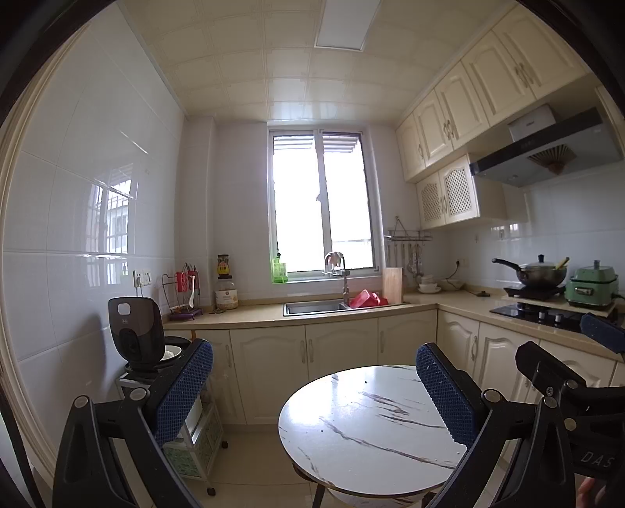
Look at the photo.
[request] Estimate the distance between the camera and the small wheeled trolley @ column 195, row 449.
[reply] 0.8 m.
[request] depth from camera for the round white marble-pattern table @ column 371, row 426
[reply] 0.5 m.
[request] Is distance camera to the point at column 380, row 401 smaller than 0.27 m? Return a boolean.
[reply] False
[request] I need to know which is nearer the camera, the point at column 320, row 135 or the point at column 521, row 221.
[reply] The point at column 521, row 221.
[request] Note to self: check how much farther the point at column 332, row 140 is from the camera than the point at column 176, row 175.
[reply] 0.6 m.
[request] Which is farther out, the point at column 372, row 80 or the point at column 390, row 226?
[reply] The point at column 390, row 226.
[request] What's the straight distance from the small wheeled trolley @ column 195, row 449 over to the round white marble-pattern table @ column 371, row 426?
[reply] 0.8 m.
